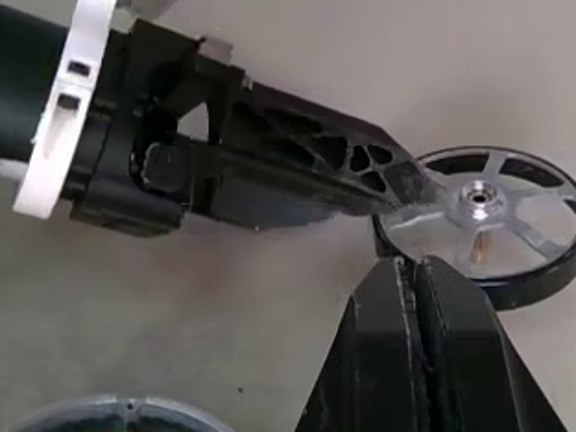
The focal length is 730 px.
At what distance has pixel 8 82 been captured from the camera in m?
0.19

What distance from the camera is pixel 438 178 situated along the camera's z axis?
0.873 feet

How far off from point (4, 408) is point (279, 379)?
0.08 meters

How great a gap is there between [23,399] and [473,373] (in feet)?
0.62

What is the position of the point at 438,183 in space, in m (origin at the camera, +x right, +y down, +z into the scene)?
(0.054, -0.012, 0.256)

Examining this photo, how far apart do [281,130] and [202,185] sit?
0.03 m

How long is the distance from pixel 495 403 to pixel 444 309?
0.01 metres

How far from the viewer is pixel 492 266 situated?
0.825 ft

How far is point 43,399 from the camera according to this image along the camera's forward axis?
229 mm

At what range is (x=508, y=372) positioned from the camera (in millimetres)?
72

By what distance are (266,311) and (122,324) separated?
49 millimetres

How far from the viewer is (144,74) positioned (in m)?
0.20

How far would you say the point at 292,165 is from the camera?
0.700 ft

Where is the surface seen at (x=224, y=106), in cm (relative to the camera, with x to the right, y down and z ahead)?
(-1.7, -3.0, 20.1)

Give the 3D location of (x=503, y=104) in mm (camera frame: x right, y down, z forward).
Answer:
(107, -56, 354)

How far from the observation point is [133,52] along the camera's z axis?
0.651ft

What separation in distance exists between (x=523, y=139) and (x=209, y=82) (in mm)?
188

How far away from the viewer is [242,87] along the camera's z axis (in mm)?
205
